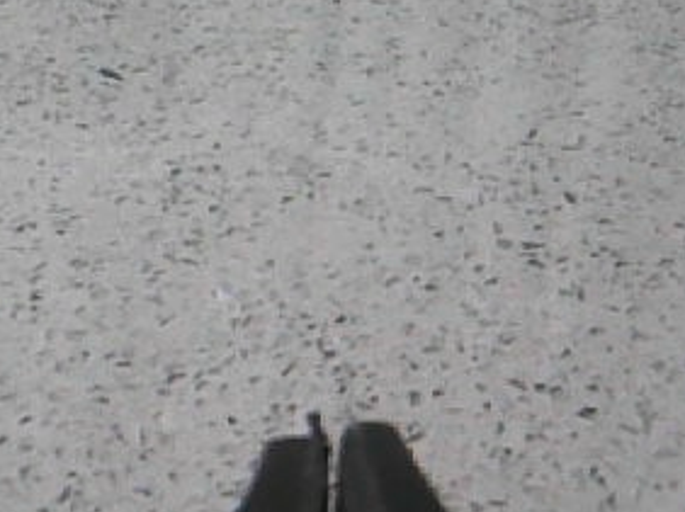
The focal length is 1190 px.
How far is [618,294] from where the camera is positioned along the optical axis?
20.0 cm

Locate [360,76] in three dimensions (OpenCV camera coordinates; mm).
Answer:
(4, -39, 254)

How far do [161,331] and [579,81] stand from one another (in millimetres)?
111

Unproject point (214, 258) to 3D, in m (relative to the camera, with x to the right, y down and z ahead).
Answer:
(-0.022, 0.000, 0.207)

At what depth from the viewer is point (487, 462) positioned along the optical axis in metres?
0.172

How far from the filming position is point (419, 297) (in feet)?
0.654

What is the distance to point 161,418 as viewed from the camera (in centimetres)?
17.8

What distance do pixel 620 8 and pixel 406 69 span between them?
5.8cm

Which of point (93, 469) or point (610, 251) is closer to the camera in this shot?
point (93, 469)

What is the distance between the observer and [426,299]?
19.9 centimetres

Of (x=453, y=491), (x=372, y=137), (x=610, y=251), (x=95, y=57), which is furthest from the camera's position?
(x=95, y=57)

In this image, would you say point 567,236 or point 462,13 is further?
point 462,13

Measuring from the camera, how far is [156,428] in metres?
0.177

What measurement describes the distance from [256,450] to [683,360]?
69 millimetres

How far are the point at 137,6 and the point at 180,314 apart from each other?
0.108m

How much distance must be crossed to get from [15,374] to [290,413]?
4.3 centimetres

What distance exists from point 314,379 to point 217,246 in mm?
37

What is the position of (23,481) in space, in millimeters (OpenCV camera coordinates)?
(-45, 32, 169)

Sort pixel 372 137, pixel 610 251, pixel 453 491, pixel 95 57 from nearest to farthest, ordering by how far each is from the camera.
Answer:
pixel 453 491 < pixel 610 251 < pixel 372 137 < pixel 95 57

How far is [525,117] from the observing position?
0.241 m

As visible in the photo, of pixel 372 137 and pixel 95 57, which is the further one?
pixel 95 57

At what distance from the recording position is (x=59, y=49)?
26.1 centimetres

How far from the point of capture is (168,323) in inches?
7.63
